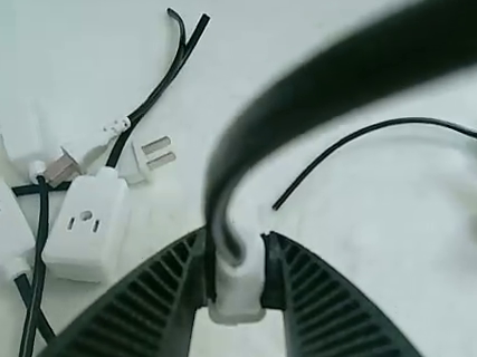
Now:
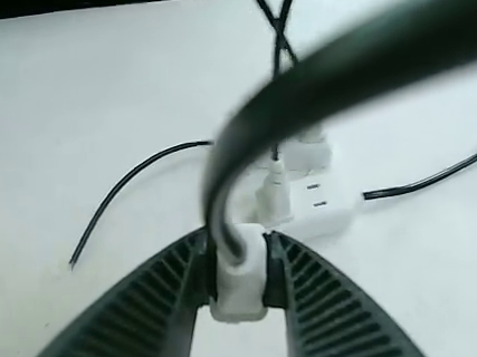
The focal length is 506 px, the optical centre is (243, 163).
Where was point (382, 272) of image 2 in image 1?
out of view
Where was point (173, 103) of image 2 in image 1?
hidden
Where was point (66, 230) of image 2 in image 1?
[275, 172]
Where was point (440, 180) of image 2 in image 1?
out of view
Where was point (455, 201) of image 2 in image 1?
out of view
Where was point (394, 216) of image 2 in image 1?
out of view
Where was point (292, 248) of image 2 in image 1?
on the gripper
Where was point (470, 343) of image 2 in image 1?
out of view
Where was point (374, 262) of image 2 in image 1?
out of view
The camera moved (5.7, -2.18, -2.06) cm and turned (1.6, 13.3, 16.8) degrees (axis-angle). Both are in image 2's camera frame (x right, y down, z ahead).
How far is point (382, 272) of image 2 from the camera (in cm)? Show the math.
In image 1: out of view, so can't triangulate
Depth by eye ≈ 25.8 cm
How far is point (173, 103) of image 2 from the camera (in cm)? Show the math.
In image 1: hidden, so can't triangulate
Depth by eye ≈ 34.0 cm
